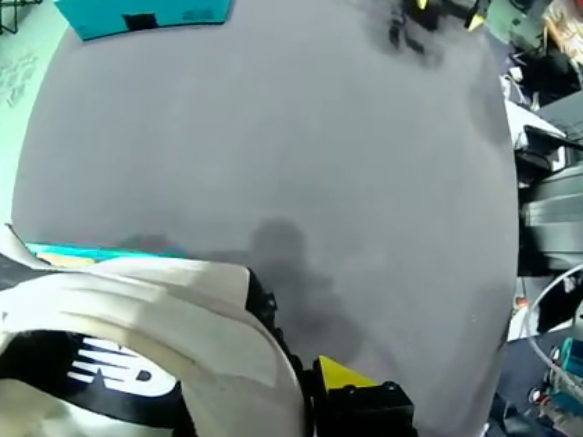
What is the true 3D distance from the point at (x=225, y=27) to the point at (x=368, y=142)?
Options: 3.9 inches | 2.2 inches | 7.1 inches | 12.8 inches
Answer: 12.8 inches
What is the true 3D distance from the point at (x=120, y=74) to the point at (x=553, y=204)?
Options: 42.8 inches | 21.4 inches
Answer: 42.8 inches
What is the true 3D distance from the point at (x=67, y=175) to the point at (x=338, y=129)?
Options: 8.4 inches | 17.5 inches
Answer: 17.5 inches
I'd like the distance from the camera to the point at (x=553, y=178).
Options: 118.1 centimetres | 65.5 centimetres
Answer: 65.5 centimetres
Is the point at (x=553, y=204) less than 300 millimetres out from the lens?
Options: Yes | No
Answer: No
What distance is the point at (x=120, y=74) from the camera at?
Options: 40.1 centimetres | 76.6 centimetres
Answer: 40.1 centimetres
